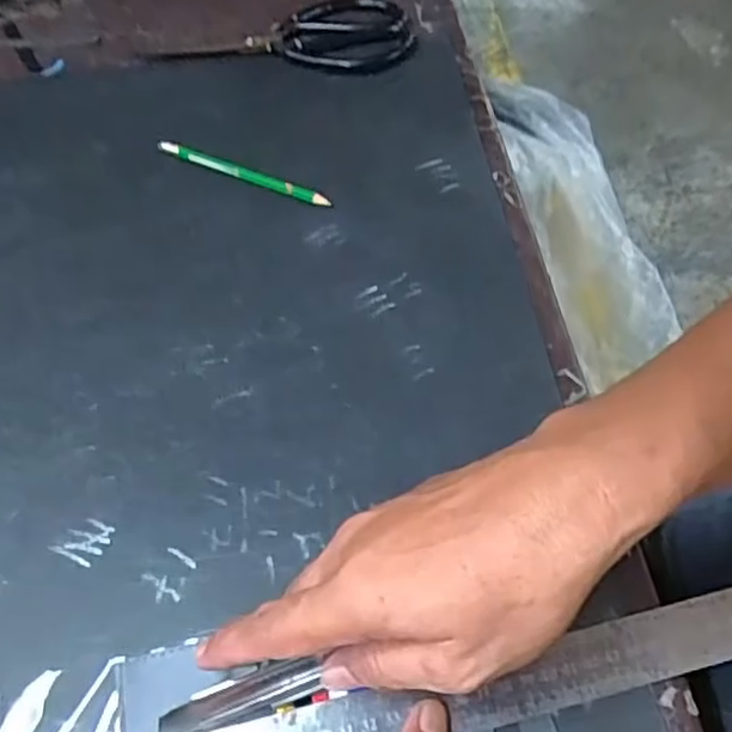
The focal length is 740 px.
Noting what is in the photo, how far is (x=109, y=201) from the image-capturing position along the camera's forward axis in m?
0.50

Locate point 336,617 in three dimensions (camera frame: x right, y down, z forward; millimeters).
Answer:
(-10, 88, 258)

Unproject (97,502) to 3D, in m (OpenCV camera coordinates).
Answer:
(-0.136, 0.069, 0.372)

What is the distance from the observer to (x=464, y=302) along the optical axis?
1.448 ft

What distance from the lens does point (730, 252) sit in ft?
5.10

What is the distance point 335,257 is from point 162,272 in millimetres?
111

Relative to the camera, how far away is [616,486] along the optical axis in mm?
252

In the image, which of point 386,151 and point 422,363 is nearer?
point 422,363

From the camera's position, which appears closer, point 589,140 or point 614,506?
point 614,506

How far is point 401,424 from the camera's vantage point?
1.281 ft

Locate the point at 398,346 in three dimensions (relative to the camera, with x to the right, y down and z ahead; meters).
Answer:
(0.019, -0.011, 0.424)

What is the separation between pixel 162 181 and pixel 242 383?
189 millimetres

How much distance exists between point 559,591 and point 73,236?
1.270ft

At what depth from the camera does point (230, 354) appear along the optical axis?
0.42m

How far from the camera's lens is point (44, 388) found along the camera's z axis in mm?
417

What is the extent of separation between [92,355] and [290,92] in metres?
0.27

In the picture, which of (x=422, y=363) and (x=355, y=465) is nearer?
(x=355, y=465)

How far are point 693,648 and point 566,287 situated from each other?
113.3 centimetres

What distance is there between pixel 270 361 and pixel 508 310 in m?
0.14

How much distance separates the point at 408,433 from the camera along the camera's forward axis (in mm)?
386

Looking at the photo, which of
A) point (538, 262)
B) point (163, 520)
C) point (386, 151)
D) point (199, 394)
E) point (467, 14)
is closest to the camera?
point (163, 520)

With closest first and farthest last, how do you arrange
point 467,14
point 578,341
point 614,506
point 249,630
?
point 614,506 → point 249,630 → point 578,341 → point 467,14

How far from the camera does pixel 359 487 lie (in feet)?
1.21
